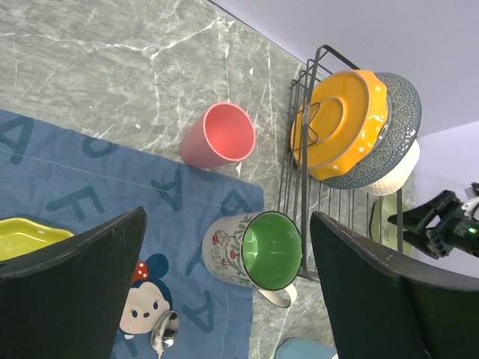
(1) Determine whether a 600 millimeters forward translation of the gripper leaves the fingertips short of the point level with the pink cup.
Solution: No.
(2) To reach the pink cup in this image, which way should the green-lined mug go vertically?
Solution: Up.
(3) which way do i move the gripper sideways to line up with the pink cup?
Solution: Left.
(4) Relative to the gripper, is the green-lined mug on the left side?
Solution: No.
